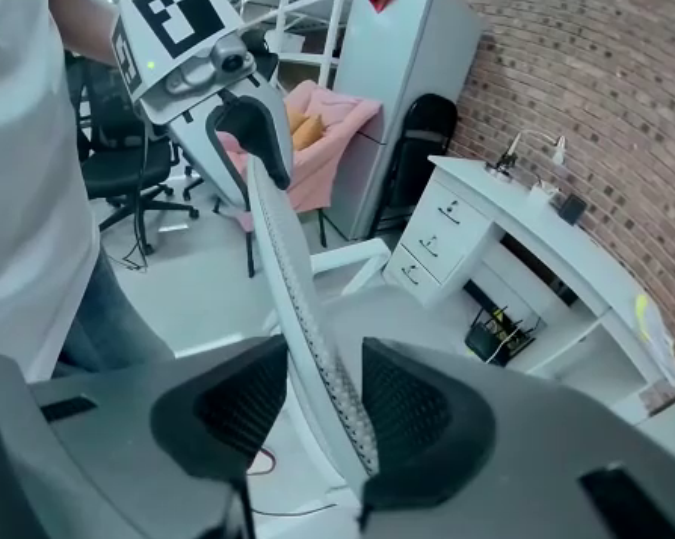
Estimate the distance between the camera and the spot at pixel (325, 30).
Estimated at 1.553 m.
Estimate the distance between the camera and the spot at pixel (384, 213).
Estimated at 1.310 m.
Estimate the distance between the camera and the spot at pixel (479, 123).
Estimated at 1.040 m.
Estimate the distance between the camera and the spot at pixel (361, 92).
Estimated at 0.941 m.
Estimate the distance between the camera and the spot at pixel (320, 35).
Estimated at 1.617 m.
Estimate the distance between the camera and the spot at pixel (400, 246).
Estimated at 1.170 m.
